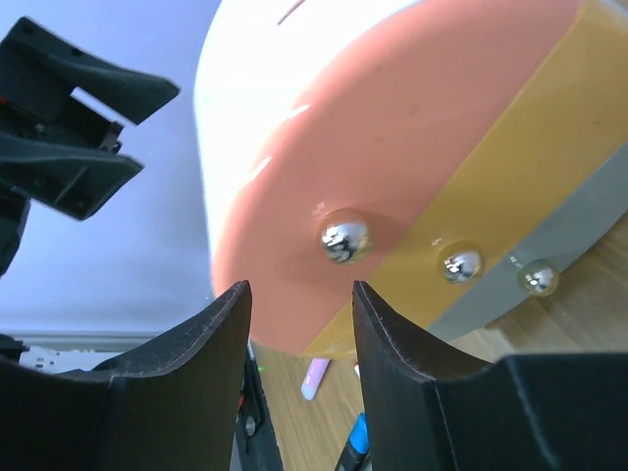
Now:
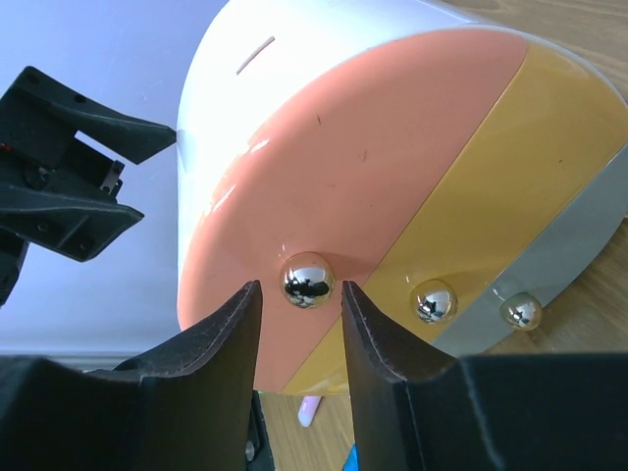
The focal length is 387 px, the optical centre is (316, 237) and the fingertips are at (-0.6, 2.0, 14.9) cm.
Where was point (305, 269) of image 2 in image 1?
[345, 225]
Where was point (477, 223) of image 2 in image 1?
[510, 183]
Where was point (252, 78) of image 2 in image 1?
[294, 30]
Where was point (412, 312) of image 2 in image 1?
[439, 274]
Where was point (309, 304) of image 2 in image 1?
[346, 260]
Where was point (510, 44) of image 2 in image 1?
[563, 1]
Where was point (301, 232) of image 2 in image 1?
[343, 187]
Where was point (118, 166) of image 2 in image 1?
[116, 127]
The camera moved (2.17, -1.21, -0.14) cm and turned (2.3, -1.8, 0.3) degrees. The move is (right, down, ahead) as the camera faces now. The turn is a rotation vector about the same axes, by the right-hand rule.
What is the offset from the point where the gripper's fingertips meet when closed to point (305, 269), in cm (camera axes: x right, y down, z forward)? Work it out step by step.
Match in image 1: (345, 225)
Lens distortion: small
Corrected for the turn = (345, 225) rotated by (-2.3, 1.8, -0.3) degrees = (357, 240)
Disparity in x = 357 - 305 = 52 px
Pixels from centre = 357 - 316 = 41 px
Depth = (focal length * move right - pixels from centre * move ahead) / disparity = (387 * 2.17 - 41 * (-0.14)) / 52 = (839.79 - (-5.74)) / 52 = 845.53 / 52 = 16.3 cm
Right of the camera = (x - centre x) * depth / focal length = (305 - 316) * 16.3 / 387 = -0.5 cm
Down from the camera = (y - centre y) * depth / focal length = (269 - 237) * 16.3 / 387 = 1.3 cm
From the fingertips = (right, down, depth) - fingertips = (-0.5, 1.3, 16.3) - (-0.6, 2.0, 14.9) = (0.1, -0.7, 1.4) cm
Is that point where the fingertips would close? maybe
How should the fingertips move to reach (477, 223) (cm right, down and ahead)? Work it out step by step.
Match in image 1: (510, 183)
Lens distortion: small
Corrected for the turn = (510, 183) rotated by (-2.3, 1.8, -0.3) degrees = (524, 197)
Disparity in x = 524 - 477 = 47 px
Pixels from centre = 524 - 316 = 208 px
Depth = (focal length * move right - pixels from centre * move ahead) / disparity = (387 * 2.17 - 208 * (-0.14)) / 47 = (839.79 - (-29.12)) / 47 = 868.91 / 47 = 18.5 cm
Right of the camera = (x - centre x) * depth / focal length = (477 - 316) * 18.5 / 387 = 7.7 cm
Down from the camera = (y - centre y) * depth / focal length = (223 - 237) * 18.5 / 387 = -0.7 cm
From the fingertips = (right, down, depth) - fingertips = (7.7, -0.7, 18.5) - (-0.6, 2.0, 14.9) = (8.3, -2.7, 3.6) cm
Is that point where the fingertips would close? no
